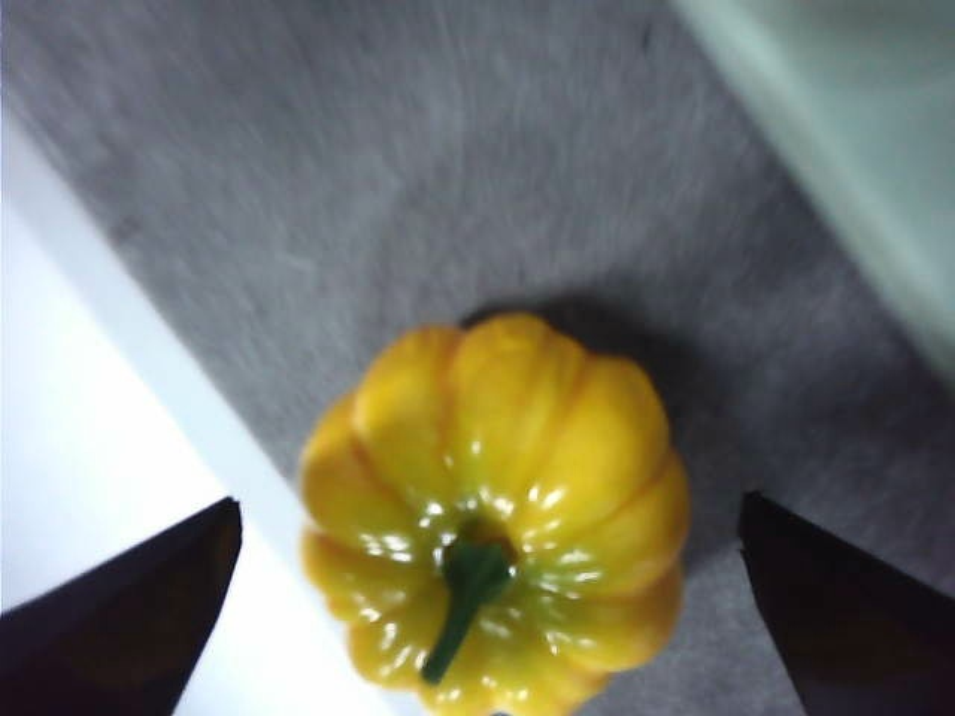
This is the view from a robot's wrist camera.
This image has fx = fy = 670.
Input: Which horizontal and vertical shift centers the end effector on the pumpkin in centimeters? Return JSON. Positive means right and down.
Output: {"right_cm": 0.1, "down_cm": -0.4}
